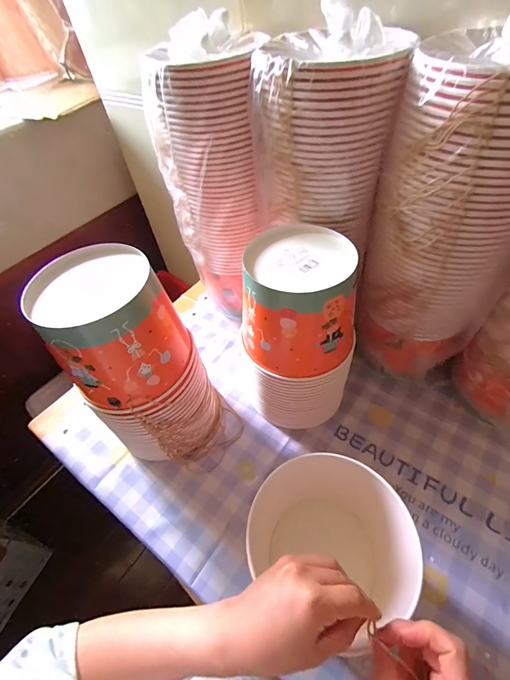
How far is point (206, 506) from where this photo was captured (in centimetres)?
47.2

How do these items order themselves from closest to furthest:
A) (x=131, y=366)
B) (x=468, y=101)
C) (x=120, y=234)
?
1. (x=468, y=101)
2. (x=131, y=366)
3. (x=120, y=234)

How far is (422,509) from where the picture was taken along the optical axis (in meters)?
0.45

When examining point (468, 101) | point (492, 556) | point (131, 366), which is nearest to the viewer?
point (468, 101)

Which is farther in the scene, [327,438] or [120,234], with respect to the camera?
[120,234]

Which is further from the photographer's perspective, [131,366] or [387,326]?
[387,326]

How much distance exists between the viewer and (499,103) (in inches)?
10.14

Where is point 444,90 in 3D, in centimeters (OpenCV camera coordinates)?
(15.9, -20.8, 27.2)

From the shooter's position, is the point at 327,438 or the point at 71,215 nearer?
the point at 327,438

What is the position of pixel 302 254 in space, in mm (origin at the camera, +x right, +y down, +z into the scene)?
(57, -104, 395)

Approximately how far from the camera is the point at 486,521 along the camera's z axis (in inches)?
17.11

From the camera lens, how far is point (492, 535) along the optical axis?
425 mm

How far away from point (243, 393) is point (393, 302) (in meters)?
0.30

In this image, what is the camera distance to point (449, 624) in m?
0.37

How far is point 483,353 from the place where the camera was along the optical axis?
437 mm

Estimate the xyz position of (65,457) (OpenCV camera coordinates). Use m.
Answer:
(-0.311, 0.193, 0.535)

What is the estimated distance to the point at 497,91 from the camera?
25.3 cm

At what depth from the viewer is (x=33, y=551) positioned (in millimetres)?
1003

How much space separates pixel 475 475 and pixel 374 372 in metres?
0.21

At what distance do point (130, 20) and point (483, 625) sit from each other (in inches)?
77.92

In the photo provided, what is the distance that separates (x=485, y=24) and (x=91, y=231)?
953mm

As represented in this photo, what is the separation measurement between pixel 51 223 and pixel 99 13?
867mm

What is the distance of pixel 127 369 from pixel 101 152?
1048 millimetres
